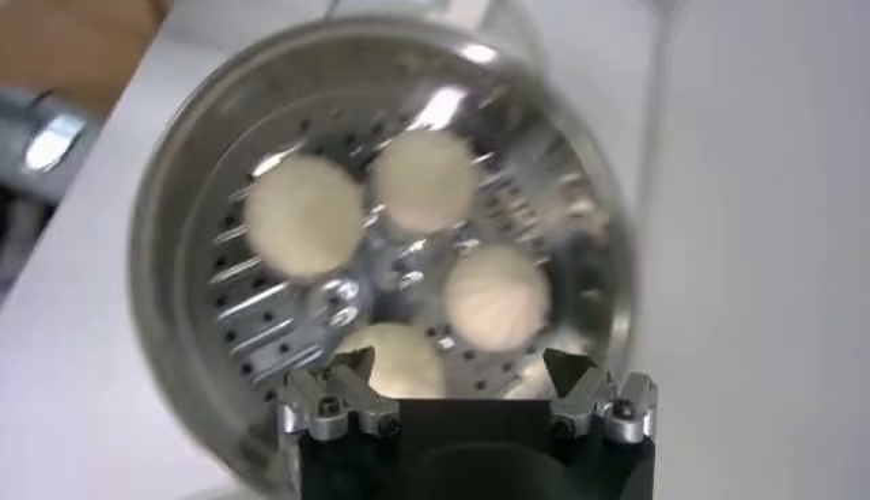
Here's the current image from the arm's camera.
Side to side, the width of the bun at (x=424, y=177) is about 3 in.
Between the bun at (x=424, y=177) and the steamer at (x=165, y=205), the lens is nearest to the steamer.
